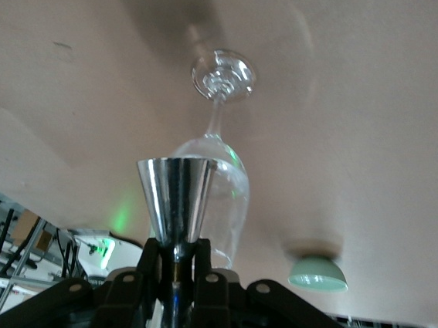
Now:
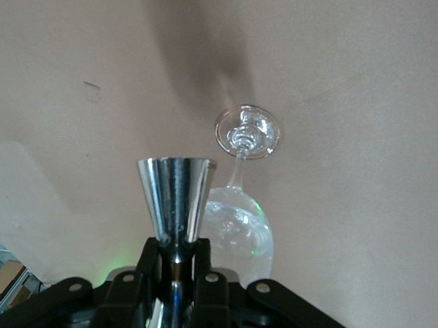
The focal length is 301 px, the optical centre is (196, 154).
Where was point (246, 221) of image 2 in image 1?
[224, 168]
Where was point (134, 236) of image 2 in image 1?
[133, 181]
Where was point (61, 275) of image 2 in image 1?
[74, 221]
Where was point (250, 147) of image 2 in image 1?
[227, 91]
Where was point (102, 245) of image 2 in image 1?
[105, 192]
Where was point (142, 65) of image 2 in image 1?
[108, 20]
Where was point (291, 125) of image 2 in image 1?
[265, 65]
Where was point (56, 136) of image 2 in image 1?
[39, 98]
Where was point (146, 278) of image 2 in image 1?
on the gripper
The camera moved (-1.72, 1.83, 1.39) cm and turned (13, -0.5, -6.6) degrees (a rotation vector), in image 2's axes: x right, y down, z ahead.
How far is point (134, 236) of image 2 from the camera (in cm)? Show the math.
Same point in image 1: (133, 181)
Lens distortion: small
Without the rotation = (133, 181) rotated by (-13, 0.5, 6.6) degrees = (126, 244)
Parallax in x = 126 - 134 = -8 px, too small to triangulate
Depth by eye: about 53.2 cm
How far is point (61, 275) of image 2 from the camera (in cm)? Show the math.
Same point in image 1: (74, 221)
Lens distortion: small
Without the rotation = (74, 221) rotated by (-13, 0.5, 6.6) degrees = (56, 281)
Parallax in y = 281 - 275 = 6 px, too small to triangulate
Depth by eye: about 77.1 cm
